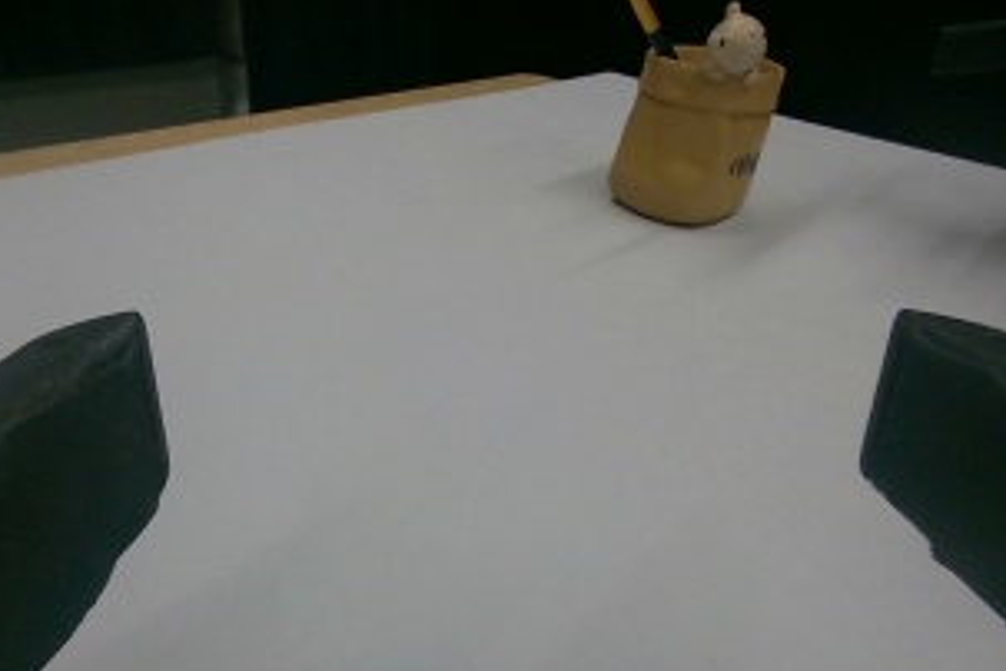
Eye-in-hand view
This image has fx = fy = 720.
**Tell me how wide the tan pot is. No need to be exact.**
Something like 7 cm.

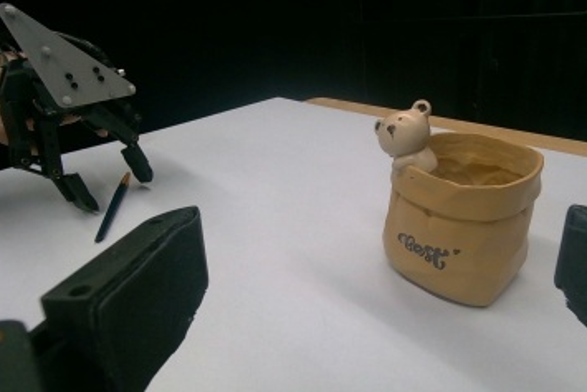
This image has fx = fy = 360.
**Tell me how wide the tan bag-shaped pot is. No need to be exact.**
Something like 7 cm.

